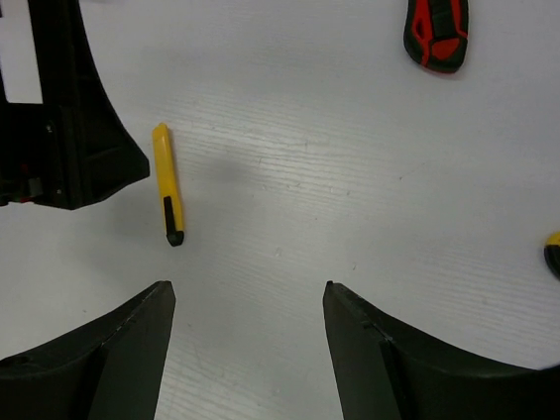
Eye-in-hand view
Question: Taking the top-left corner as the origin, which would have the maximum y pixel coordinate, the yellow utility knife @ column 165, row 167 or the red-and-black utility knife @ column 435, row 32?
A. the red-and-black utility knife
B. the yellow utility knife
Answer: B

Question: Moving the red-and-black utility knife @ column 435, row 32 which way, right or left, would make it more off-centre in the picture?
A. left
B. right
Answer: B

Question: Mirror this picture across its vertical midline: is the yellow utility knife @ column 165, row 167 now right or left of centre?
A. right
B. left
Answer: A

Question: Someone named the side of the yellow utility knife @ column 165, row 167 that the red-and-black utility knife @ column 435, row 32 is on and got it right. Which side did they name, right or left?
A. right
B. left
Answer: A

